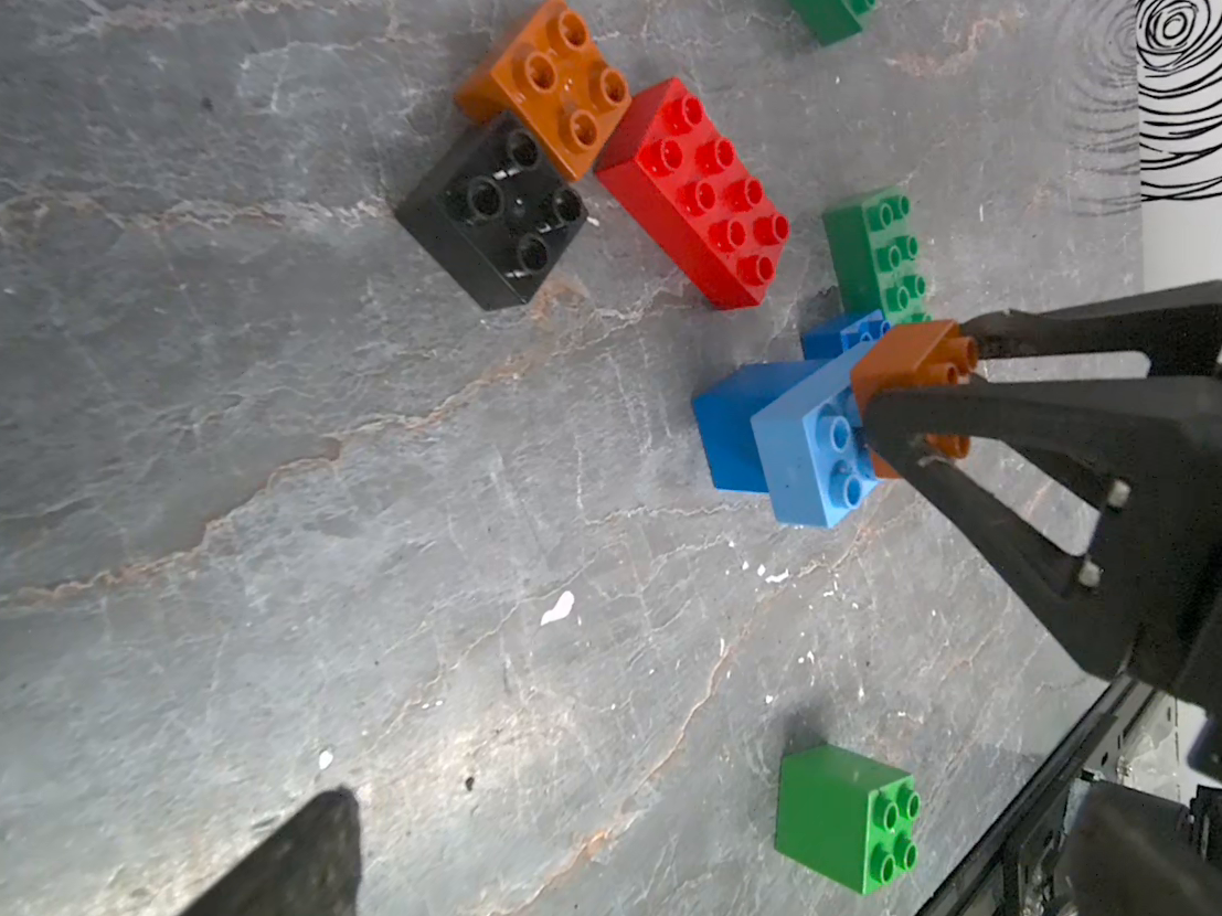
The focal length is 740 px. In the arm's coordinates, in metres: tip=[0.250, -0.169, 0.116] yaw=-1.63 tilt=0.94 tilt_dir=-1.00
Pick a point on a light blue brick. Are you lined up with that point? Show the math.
Light blue brick: at (808, 449)
Going straight down, the gripper lands at: (358, 650)
Error right in the image ≈ 0.095 m
Error up in the image ≈ 0.041 m
Image right, in the arm's axes = (cos(yaw), sin(yaw)) = (cos(-1.63), sin(-1.63)) = (-0.059, -0.998)
Image up, in the arm's axes = (-sin(yaw), cos(yaw)) = (0.998, -0.059)
Move = error right × image right + error up × image up = 0.095 × (-0.059, -0.998) + 0.041 × (0.998, -0.059) = (0.035, -0.097) m
Target = tip + move = (0.250, -0.169) + (0.035, -0.097) = (0.285, -0.266) m
Distance to move = √(0.035² + (-0.097)²) = 0.103 m
Lined up (within 0.02 m)? 0.103 ≥ 0.02, so no
